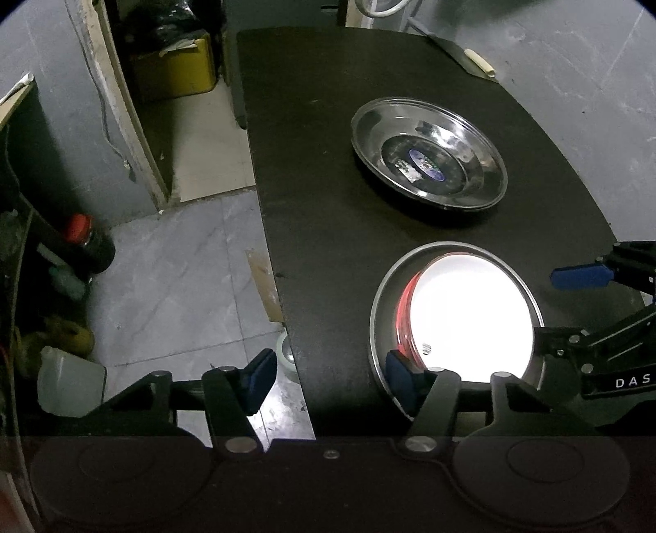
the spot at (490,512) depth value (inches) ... 1.4
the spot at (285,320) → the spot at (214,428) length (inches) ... 5.9
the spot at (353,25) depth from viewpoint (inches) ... 26.6
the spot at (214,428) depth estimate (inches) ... 2.5
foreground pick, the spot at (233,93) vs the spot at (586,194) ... spot at (586,194)
